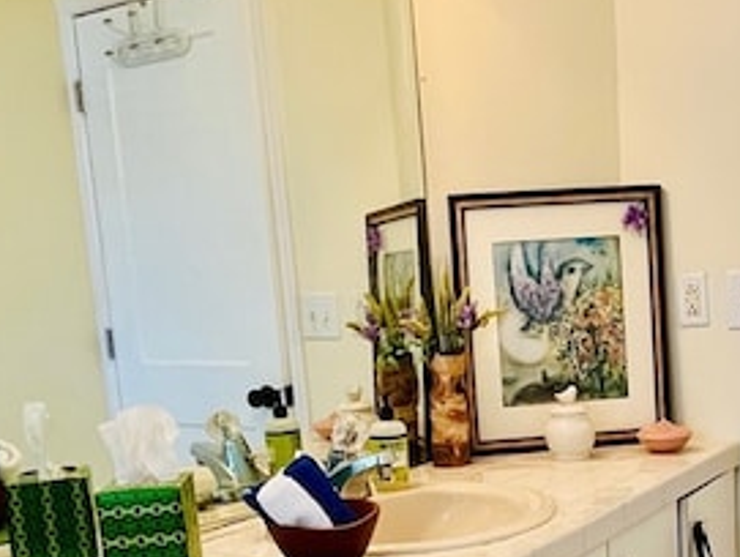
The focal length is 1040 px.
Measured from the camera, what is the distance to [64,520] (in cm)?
156

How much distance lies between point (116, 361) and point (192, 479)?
9.2 inches

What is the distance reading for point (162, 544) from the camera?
4.96ft

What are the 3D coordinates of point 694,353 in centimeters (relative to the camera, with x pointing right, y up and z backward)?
(72, -16, -225)

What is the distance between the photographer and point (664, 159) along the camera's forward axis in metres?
2.30

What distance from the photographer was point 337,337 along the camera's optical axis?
2145mm

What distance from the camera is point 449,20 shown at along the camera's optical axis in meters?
2.44

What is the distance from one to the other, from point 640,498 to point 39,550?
3.26ft

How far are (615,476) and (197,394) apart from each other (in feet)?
2.61

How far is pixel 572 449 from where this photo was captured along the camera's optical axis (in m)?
2.15

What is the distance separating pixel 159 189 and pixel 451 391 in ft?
2.47

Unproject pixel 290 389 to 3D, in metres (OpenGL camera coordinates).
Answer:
(-0.15, -0.21, -2.02)

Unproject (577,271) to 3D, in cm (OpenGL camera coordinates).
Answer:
(46, 2, -229)

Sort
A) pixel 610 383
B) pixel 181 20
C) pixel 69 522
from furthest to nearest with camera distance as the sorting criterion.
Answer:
pixel 610 383
pixel 181 20
pixel 69 522

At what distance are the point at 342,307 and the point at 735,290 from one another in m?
0.84

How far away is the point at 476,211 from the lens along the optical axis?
232 centimetres

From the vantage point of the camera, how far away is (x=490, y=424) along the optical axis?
7.49ft

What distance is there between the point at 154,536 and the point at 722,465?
122cm

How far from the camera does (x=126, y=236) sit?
1.76 metres

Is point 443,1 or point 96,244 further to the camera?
point 443,1

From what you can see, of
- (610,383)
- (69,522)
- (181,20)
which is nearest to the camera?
(69,522)

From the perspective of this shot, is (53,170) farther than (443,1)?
No
